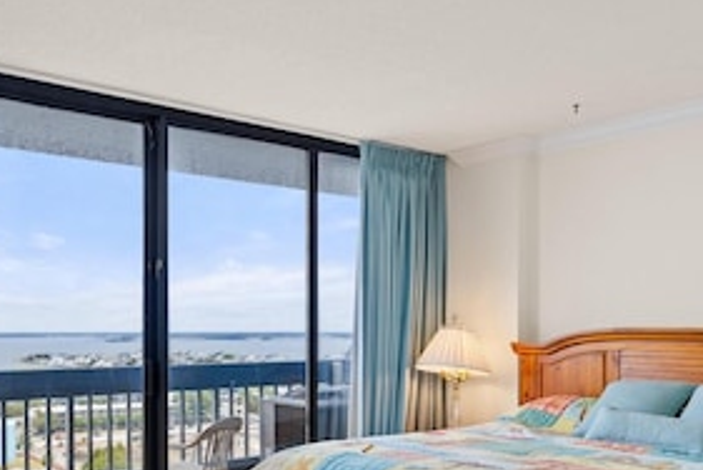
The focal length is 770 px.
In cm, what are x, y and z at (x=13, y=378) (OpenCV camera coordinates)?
(-160, 67, 340)

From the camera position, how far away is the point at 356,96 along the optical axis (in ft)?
12.7

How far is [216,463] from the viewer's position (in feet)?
13.5

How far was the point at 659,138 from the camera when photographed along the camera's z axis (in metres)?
4.39

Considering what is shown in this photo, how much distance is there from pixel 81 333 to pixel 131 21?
4.99 ft

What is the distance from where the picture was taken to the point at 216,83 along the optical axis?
3608mm

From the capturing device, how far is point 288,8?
9.34 feet

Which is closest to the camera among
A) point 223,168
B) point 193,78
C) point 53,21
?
point 53,21

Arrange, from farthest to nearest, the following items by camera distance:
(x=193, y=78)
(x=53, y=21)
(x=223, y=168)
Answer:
(x=223, y=168), (x=193, y=78), (x=53, y=21)

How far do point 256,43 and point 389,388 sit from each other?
2337 millimetres

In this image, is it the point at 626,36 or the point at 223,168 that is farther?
the point at 223,168

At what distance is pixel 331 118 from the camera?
426 centimetres

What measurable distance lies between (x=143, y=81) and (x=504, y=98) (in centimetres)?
175

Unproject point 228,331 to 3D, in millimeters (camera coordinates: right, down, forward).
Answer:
(-677, 528, 4120)

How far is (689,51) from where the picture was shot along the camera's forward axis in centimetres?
346

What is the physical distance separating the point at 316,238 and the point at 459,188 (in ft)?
3.62

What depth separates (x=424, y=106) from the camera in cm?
410

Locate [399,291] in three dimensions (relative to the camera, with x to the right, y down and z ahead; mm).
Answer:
(273, 359, 4802)

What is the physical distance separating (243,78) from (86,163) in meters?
0.87

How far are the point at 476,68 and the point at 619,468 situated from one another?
5.82 feet

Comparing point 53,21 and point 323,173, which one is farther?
point 323,173

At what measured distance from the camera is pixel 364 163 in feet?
15.5

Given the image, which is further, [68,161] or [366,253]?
[366,253]
